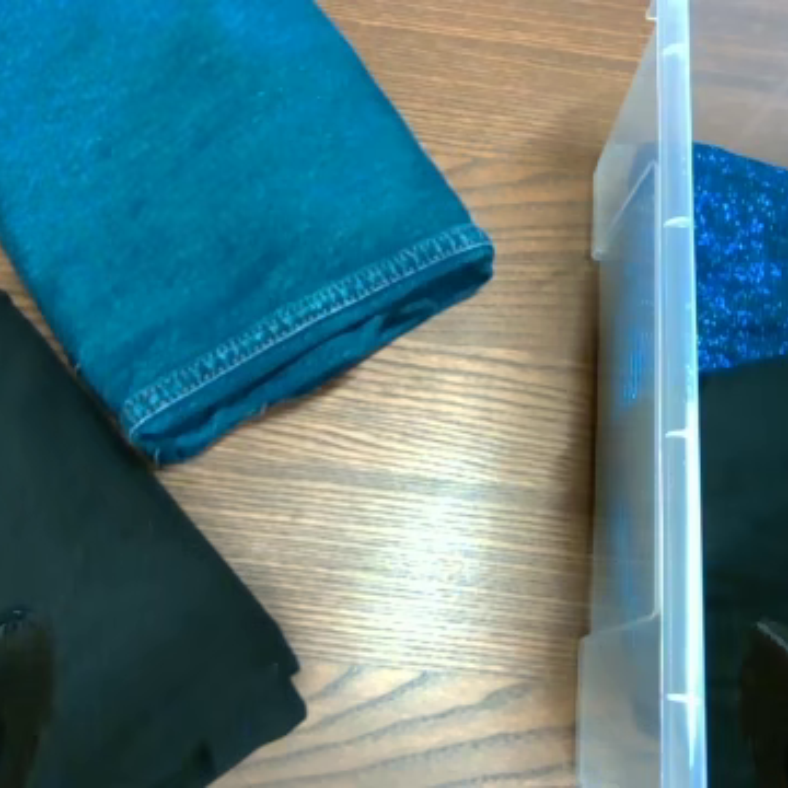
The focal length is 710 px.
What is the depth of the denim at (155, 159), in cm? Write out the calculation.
Physical size ≈ 19.1 cm
Opposite edges: (4, 250), (346, 45)
Size in pixels = √((346 - 4)² + (250 - 45)²) = 399 px
Depth = focal length · physical size / size in pixels = 710 · 19.1 / 399 = 34.0 cm
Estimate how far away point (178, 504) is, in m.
0.338
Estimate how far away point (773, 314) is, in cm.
33.8
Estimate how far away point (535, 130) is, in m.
0.427
